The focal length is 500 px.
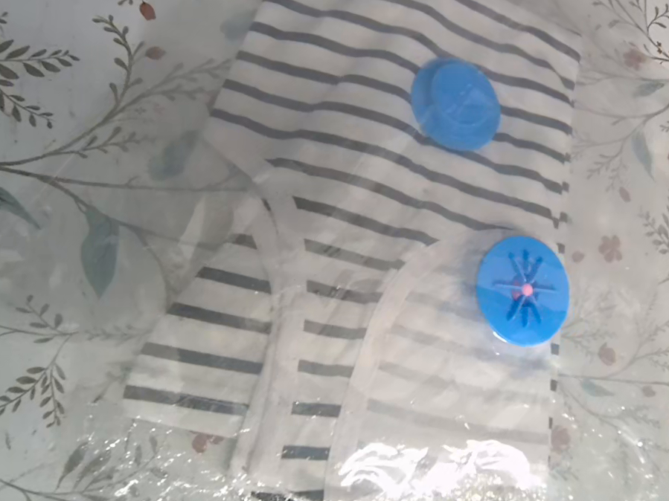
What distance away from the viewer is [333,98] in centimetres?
28.6

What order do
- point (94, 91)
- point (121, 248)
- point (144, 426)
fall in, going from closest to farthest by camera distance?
point (144, 426)
point (121, 248)
point (94, 91)

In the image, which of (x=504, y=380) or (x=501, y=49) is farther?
(x=501, y=49)

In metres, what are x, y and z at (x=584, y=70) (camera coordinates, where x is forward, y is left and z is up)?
(0.306, -0.164, 0.111)

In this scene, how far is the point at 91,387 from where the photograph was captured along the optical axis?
0.792ft

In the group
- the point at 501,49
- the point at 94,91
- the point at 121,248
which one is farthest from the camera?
the point at 501,49

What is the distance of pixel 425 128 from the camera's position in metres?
0.282

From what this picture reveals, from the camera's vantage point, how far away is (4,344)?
0.245 m

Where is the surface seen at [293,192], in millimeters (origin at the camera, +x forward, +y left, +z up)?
(270, 18, 27)

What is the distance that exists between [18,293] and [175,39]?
0.138 metres

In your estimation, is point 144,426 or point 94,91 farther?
point 94,91

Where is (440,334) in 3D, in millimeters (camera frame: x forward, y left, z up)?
(252, -56, -41)

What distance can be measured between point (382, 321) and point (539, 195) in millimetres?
117

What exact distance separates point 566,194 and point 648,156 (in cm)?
7.0

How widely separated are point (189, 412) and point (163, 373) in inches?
0.79

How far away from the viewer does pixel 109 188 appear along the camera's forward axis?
0.266 m

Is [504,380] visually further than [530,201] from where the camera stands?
No

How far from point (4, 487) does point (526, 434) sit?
0.227m

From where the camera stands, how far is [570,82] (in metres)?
0.298

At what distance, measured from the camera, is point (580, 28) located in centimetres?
31.5

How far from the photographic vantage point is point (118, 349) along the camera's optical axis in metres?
0.246

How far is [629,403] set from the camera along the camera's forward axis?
0.816 ft

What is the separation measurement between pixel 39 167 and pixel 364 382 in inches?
6.96
